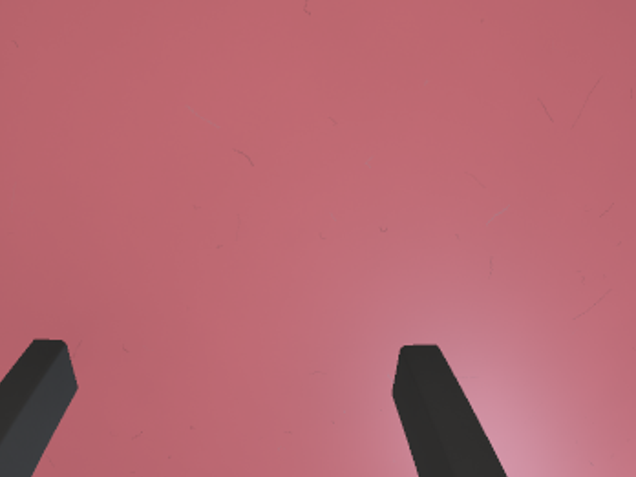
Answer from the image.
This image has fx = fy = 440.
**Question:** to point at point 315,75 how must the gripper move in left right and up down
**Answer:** Right by 19 mm, then up by 66 mm.

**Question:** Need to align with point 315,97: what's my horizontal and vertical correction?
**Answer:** Right by 20 mm, then up by 62 mm.

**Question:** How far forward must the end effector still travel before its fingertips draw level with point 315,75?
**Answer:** 12 mm.

